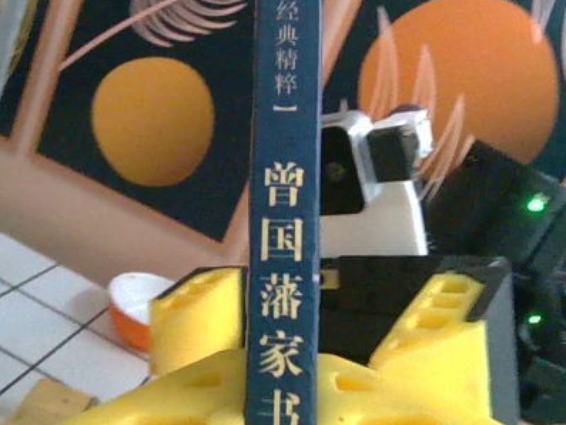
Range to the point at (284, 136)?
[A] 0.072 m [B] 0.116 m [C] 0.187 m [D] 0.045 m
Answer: A
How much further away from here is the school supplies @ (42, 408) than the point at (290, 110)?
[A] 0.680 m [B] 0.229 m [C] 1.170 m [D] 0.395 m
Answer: D
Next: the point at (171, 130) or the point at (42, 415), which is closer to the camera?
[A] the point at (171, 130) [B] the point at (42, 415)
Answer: B
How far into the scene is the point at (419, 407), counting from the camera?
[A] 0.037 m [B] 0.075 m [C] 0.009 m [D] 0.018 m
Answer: B
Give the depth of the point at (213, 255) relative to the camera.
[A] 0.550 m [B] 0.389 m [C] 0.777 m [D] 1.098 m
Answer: C
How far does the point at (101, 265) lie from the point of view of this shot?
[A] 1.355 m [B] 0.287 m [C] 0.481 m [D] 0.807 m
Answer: D
